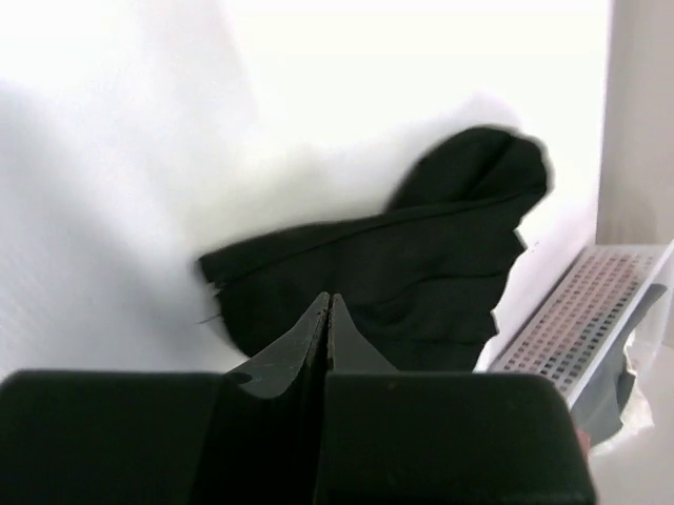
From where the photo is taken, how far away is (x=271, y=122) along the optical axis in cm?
22.9

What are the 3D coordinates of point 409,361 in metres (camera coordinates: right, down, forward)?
(0.040, 0.072, 0.264)

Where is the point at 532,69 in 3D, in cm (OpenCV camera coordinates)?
(17.5, -16.9, 38.4)

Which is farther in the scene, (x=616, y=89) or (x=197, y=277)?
(x=616, y=89)

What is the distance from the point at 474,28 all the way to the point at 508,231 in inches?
6.44

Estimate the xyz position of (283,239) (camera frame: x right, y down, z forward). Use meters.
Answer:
(-0.033, -0.005, 0.220)

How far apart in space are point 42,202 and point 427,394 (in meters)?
0.195

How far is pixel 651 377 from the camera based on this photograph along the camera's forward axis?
0.662 meters

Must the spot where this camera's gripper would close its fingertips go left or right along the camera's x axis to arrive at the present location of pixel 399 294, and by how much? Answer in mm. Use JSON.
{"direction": "right", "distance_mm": 38}

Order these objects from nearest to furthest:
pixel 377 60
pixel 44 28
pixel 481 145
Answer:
1. pixel 44 28
2. pixel 377 60
3. pixel 481 145

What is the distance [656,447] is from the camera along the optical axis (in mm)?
586

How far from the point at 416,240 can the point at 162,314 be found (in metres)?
0.145

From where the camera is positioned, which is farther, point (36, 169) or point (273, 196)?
point (273, 196)

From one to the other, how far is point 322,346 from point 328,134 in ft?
0.602

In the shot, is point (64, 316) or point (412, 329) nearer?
point (64, 316)

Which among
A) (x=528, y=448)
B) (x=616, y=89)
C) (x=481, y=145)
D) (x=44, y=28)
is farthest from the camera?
(x=616, y=89)

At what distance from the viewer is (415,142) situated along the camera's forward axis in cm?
30.9

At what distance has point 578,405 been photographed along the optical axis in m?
0.486

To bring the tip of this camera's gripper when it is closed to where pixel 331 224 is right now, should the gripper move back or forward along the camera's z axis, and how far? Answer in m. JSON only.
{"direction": "forward", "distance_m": 0.079}

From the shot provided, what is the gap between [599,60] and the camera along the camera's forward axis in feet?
1.550

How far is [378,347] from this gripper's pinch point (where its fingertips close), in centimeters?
11.9

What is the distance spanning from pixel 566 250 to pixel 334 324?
55.0 centimetres

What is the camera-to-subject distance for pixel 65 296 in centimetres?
18.7

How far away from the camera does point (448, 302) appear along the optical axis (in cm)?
27.2

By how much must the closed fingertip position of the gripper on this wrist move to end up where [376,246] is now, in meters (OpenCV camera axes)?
(0.022, -0.021, 0.079)

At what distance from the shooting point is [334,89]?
9.82 inches

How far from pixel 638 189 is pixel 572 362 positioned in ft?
0.983
